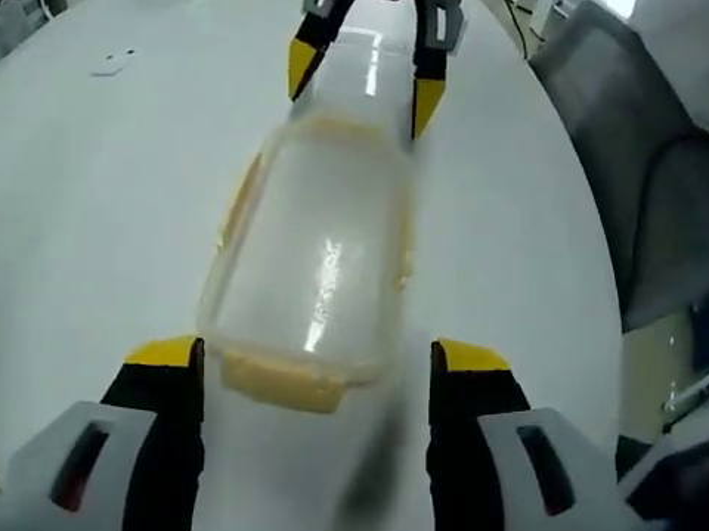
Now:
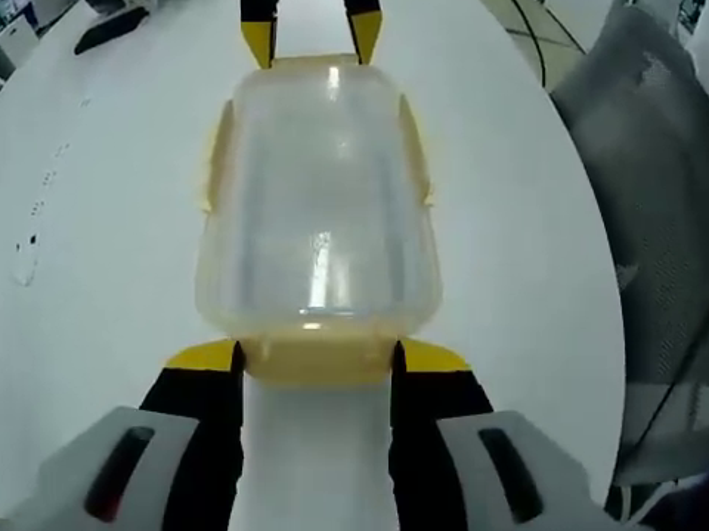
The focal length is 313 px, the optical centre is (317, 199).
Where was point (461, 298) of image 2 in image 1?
[458, 108]
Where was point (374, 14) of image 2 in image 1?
moved
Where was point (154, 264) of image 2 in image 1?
[248, 60]
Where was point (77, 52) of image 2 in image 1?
out of view
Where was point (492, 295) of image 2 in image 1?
[479, 114]
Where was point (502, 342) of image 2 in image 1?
[490, 138]
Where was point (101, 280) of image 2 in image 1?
[196, 66]
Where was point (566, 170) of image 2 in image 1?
[535, 89]
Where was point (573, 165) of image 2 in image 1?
[541, 90]
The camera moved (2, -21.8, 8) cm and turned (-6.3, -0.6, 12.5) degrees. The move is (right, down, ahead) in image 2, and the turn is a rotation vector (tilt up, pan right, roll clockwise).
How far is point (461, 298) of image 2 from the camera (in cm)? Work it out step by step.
Same point in image 1: (458, 108)
Lens distortion: too large to triangulate
Depth: about 18.8 cm
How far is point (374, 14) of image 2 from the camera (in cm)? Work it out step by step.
Same point in image 1: it moved, so can't triangulate
Depth: about 17.2 cm
